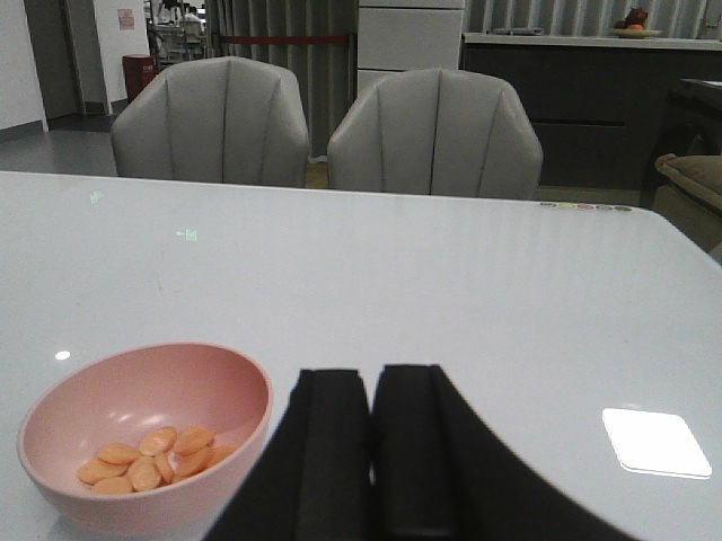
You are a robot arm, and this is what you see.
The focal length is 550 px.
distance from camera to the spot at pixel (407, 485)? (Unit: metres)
0.085 m.
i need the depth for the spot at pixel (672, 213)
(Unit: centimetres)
Maybe 151.1 cm.
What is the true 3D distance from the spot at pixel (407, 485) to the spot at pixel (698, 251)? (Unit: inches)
My estimate is 30.0 in.
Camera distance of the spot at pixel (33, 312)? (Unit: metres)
It's about 0.529 m away.
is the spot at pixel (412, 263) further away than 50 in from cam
no
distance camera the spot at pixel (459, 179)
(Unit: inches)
Roughly 51.8 in.
